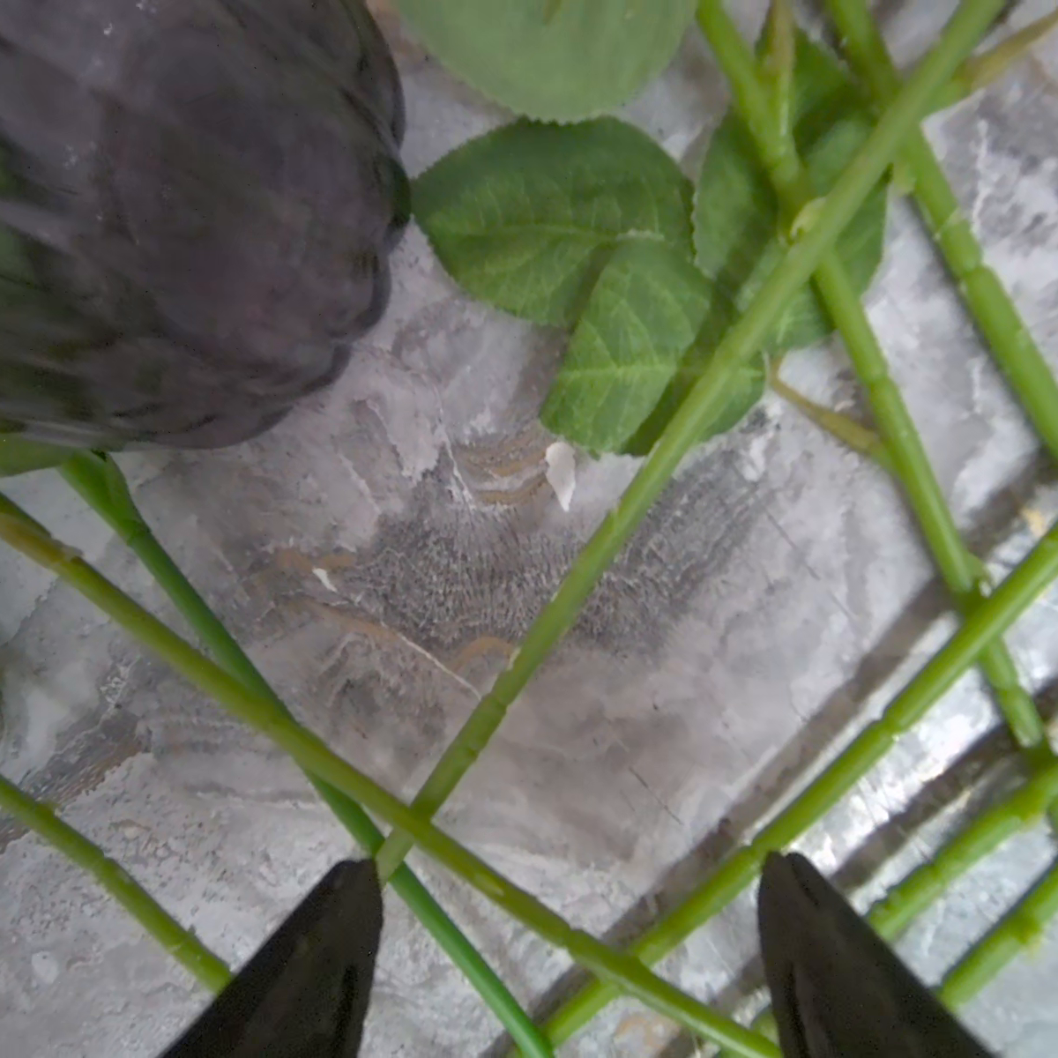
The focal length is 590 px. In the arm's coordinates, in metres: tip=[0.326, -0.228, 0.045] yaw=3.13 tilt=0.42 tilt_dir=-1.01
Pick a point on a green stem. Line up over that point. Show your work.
Green stem: pixel (93, 475)
Spot straight below the gripper: (606, 773)
Gap right in the picture ~ -0.109 m
Gap up in the picture ~ 0.060 m
Picture right, in the arm's axes = (cos(yaw), sin(yaw)) = (cos(3.13), sin(3.13)) = (-1.000, 0.012)
Picture up, in the arm's axes = (-sin(yaw), cos(yaw)) = (-0.012, -1.000)
Move = gap right * picture right + gap up * picture up = -0.109 * (-1.000, 0.012) + 0.060 * (-0.012, -1.000) = (0.108, -0.061) m
Target = tip + move = (0.326, -0.228) + (0.108, -0.061) = (0.434, -0.289) m
Distance to move = sqrt(0.108**2 + (-0.061)**2) = 0.124 m
Lined up before moving (within 0.02 m)? 0.124 >= 0.02, so no
